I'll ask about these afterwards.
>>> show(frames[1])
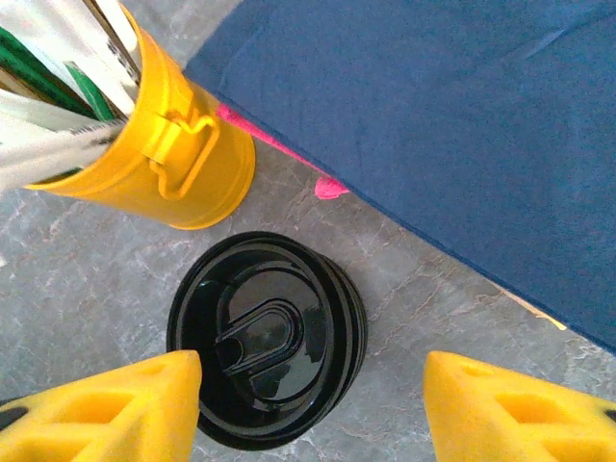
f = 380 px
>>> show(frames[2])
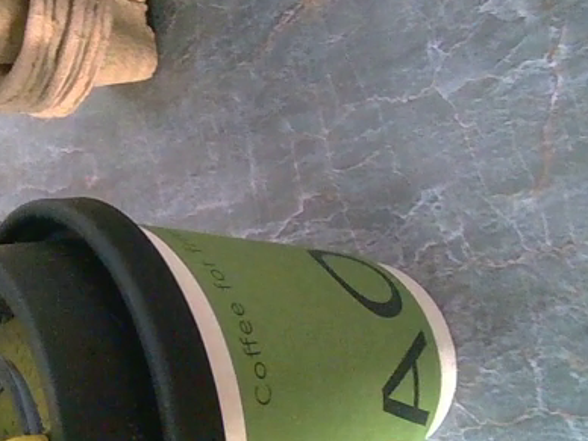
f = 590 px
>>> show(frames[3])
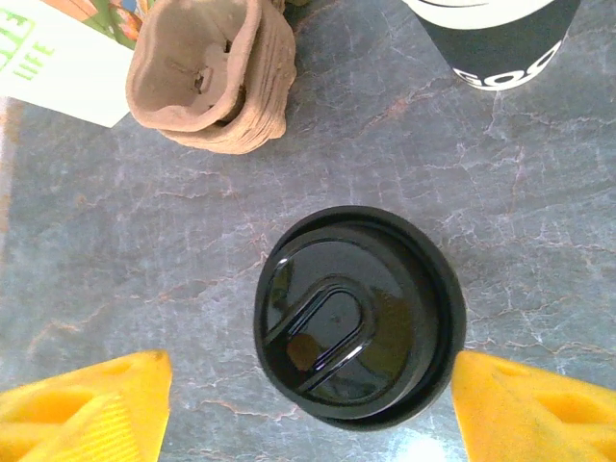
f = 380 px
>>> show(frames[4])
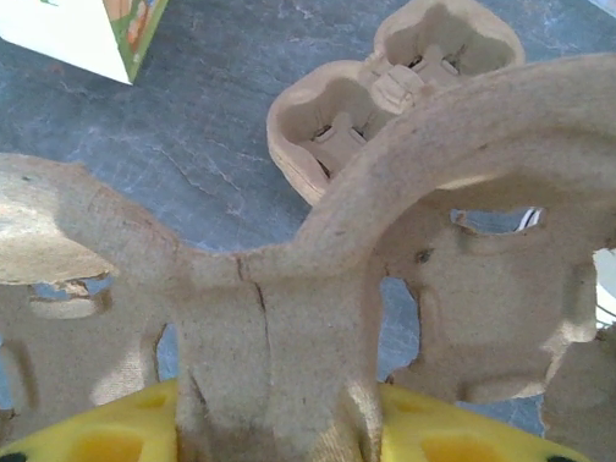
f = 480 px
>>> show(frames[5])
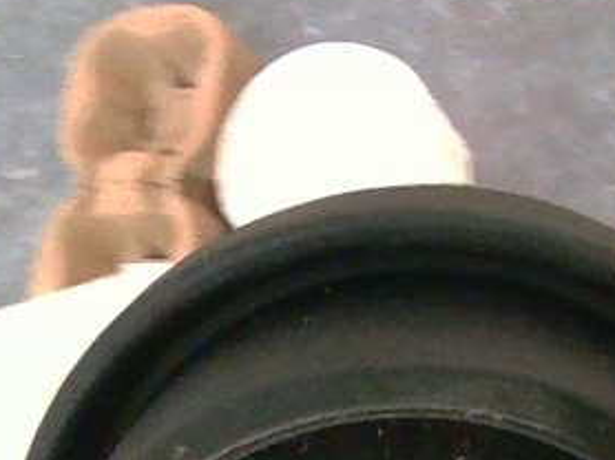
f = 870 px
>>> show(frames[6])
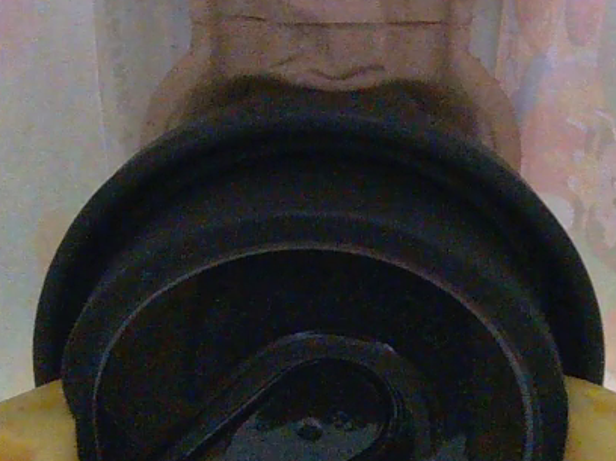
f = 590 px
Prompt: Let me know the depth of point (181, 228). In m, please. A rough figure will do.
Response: About 0.08 metres

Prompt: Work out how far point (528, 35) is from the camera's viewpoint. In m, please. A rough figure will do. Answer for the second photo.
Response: About 0.16 metres

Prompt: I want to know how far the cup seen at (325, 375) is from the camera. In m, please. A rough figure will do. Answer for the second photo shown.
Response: About 0.11 metres

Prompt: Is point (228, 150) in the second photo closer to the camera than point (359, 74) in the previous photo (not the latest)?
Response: Yes

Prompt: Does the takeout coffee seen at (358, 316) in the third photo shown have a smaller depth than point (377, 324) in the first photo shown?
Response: Yes

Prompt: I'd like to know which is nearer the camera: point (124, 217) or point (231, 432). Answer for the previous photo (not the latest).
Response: Point (231, 432)

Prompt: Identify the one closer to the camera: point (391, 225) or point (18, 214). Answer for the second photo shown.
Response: Point (18, 214)

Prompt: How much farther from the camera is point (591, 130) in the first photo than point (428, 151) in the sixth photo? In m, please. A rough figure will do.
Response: 0.06 metres

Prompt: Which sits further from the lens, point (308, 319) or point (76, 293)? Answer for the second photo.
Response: Point (308, 319)

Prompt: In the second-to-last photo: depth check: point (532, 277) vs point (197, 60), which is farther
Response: Point (197, 60)

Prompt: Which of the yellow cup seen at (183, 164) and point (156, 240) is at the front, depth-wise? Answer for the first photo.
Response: The yellow cup seen at (183, 164)

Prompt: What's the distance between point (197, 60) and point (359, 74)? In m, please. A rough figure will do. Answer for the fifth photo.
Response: About 0.21 metres

